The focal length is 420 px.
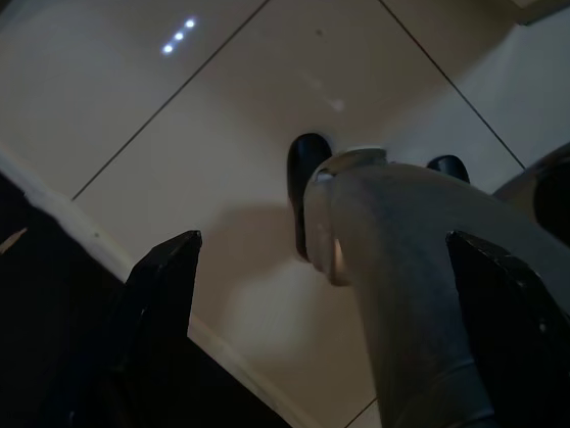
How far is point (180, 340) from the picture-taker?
9.6 cm

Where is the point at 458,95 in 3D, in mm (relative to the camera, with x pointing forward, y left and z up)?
(625, -266, 182)

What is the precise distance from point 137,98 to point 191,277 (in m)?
0.581

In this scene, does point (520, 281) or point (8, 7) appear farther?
point (8, 7)

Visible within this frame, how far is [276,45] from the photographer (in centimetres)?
61.1

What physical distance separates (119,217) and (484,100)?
1.939 ft

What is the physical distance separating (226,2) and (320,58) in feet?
0.518

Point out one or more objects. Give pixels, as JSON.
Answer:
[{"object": "tiled floor", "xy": [226, 114]}]

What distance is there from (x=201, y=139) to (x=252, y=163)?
0.085 meters

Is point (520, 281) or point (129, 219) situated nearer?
point (520, 281)

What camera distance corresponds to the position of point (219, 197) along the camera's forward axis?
64.5 cm

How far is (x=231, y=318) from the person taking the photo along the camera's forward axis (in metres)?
0.670

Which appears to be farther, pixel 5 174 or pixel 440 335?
pixel 5 174

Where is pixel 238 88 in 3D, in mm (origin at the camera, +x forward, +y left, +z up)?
(621, 69, 188)

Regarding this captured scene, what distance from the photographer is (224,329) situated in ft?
2.203

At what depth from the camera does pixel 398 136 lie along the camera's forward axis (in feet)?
2.077

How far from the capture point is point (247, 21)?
23.84 inches

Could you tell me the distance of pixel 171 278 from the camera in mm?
90
